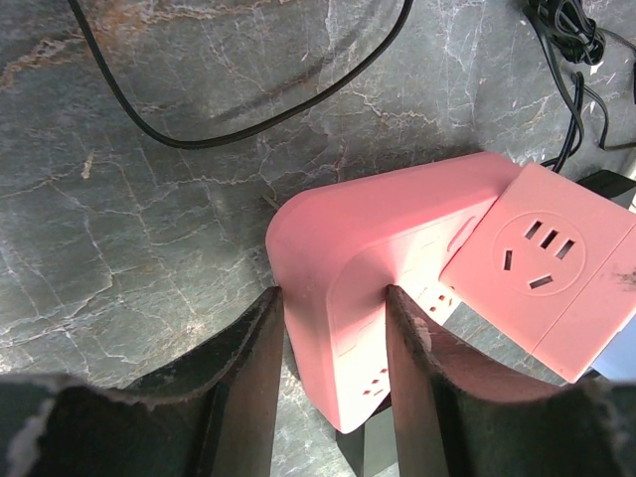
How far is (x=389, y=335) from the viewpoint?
0.131 m

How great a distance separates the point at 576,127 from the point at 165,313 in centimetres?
23.5

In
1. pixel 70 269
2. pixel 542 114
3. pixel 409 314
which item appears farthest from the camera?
pixel 542 114

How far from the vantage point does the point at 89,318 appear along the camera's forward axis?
0.142 meters

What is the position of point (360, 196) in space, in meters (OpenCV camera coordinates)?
(0.014, -0.013, 0.136)

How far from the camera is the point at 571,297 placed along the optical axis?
140mm

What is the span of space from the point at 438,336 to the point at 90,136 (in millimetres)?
102

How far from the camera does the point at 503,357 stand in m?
0.362

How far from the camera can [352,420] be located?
0.194 meters

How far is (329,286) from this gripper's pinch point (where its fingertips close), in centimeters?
3.0

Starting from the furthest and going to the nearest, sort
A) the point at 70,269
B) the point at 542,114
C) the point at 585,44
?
the point at 542,114, the point at 585,44, the point at 70,269

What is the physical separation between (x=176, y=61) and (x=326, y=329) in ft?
0.288

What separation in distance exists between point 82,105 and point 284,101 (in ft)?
0.188

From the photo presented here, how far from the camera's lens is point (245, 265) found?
0.539 ft

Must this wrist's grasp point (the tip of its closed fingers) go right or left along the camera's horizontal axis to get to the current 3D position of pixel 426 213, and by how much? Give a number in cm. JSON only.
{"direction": "right", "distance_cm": 3.0}

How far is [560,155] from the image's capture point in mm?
238

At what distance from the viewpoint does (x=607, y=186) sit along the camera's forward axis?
0.269m

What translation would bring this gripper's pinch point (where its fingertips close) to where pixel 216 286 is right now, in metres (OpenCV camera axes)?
(-0.043, -0.001, 0.013)

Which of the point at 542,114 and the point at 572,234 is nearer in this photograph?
the point at 572,234

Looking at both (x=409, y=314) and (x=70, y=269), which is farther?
(x=70, y=269)

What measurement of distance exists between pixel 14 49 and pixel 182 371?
0.268 ft

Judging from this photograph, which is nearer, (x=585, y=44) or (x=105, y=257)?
(x=105, y=257)

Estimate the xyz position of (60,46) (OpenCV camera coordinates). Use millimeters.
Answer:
(-60, -45, 103)

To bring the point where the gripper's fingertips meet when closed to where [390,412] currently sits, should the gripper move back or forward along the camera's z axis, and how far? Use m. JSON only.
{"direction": "forward", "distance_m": 0.080}

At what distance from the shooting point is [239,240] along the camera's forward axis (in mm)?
157

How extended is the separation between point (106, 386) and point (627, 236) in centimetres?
18.9

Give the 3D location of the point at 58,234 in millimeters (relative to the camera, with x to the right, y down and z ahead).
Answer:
(-73, -1, 124)
